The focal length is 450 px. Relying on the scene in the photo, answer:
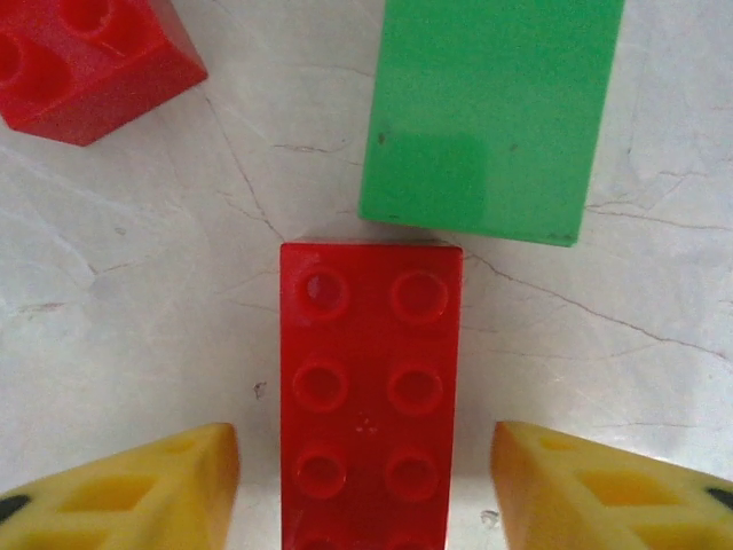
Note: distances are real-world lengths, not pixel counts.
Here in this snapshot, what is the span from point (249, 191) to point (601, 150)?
73mm

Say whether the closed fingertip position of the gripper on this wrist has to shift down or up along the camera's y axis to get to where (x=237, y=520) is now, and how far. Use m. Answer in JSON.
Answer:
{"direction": "down", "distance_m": 0.022}

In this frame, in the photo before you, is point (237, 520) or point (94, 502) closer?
point (94, 502)

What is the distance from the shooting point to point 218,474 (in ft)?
0.267

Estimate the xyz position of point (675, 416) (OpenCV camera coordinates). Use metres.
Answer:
(0.070, 0.031, 0.098)

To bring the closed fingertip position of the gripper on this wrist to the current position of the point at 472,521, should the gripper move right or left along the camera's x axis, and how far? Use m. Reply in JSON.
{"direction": "right", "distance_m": 0.025}

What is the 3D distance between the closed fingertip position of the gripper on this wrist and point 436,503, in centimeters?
1.9

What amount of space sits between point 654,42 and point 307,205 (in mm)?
76

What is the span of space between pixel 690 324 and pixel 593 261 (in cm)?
2.5

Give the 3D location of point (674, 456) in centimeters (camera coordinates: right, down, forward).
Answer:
(7.0, 4.0, 9.9)

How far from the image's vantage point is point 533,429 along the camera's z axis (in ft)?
0.274

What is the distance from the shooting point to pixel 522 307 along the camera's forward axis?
9.6 cm

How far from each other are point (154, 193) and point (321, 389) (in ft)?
0.179

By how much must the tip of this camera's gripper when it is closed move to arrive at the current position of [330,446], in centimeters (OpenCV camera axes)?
(-0.6, -0.5, -1.4)

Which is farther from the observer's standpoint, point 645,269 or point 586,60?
point 645,269

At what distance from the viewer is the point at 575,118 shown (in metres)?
0.060

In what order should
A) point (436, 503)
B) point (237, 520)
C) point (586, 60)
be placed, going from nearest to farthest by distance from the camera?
point (586, 60), point (436, 503), point (237, 520)

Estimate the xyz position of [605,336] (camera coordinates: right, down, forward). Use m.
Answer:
(0.053, 0.013, 0.096)

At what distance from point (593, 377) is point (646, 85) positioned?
2.41 inches

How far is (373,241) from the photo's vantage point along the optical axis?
3.70 inches

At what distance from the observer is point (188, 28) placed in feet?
0.295

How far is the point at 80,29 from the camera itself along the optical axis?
0.071 m

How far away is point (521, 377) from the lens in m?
0.098

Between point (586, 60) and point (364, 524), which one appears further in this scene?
point (364, 524)

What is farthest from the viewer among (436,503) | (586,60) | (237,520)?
(237,520)

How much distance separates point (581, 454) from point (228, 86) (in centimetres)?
9.5

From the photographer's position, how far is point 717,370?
96mm
